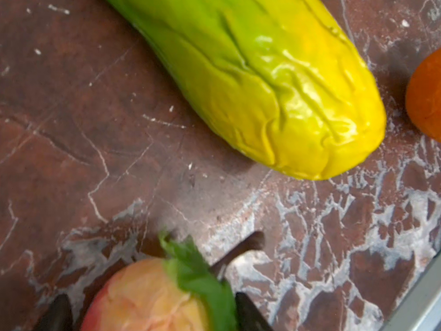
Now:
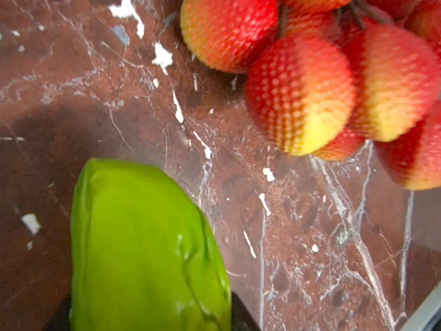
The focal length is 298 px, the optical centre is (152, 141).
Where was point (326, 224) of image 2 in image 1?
[411, 0]
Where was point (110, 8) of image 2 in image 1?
out of view
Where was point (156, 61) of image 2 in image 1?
out of view
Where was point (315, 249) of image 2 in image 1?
[405, 24]
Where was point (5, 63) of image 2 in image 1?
out of view
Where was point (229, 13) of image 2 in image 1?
out of view
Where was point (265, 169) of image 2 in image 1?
out of view
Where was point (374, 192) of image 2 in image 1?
out of view
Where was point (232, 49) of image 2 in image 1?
out of view
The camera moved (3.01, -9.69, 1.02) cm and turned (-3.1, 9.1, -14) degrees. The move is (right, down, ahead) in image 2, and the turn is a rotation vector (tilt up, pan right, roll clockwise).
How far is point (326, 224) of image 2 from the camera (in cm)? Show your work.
In image 1: (411, 0)
Lens distortion: small, but non-square pixels can throw off triangulation
Estimated depth ≈ 17.9 cm
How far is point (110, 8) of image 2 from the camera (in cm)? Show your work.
In image 1: out of view, so can't triangulate
Estimated depth ≈ 12.3 cm
